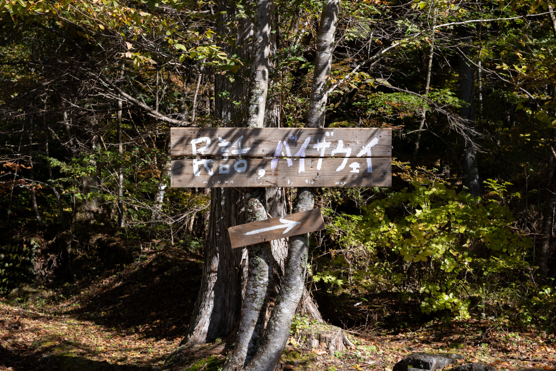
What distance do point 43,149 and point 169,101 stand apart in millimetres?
5530

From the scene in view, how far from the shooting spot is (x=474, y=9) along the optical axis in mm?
7168

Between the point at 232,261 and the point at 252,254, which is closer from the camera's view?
the point at 252,254

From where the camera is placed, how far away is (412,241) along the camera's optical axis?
4.98m

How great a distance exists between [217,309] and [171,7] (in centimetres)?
474

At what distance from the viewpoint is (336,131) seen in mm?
3035

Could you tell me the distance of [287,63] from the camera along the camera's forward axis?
13.1 ft

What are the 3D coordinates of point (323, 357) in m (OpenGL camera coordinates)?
(0.46, -1.76, -3.87)

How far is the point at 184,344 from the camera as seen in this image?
14.9 feet

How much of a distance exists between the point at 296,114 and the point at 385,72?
491 cm

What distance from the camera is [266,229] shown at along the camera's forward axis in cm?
297

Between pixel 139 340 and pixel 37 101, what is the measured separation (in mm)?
5902

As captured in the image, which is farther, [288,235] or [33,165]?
[33,165]

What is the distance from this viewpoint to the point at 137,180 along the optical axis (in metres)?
10.2

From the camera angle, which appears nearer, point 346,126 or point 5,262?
point 346,126

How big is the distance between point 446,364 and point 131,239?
391 inches

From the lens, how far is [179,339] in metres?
6.35

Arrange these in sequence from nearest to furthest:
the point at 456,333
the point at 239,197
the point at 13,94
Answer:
the point at 239,197 < the point at 456,333 < the point at 13,94

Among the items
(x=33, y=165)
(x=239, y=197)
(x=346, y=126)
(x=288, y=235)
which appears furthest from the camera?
(x=33, y=165)

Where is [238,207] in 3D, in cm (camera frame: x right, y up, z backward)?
(-45, -25, -439)

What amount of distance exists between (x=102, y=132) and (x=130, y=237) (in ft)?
10.8

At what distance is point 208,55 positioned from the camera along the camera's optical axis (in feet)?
13.9

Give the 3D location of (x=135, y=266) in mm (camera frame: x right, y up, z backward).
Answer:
(-3985, -2249, -10570)
